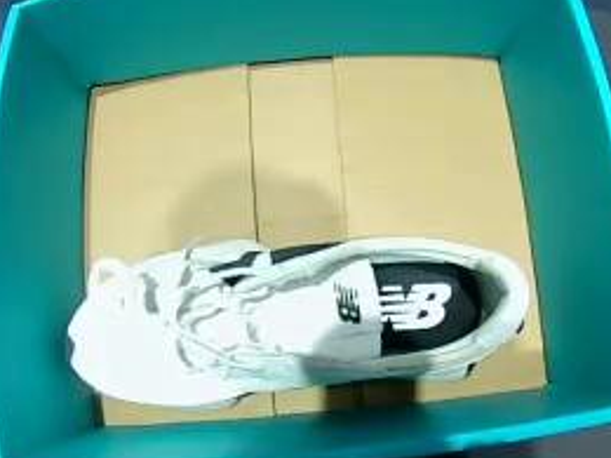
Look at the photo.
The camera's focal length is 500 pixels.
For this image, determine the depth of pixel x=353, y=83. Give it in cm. 39.9
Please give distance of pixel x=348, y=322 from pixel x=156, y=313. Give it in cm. 11.5
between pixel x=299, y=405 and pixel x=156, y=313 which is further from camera pixel x=299, y=405
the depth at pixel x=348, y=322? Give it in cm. 25.8
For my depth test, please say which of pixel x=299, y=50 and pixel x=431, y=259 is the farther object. pixel x=299, y=50
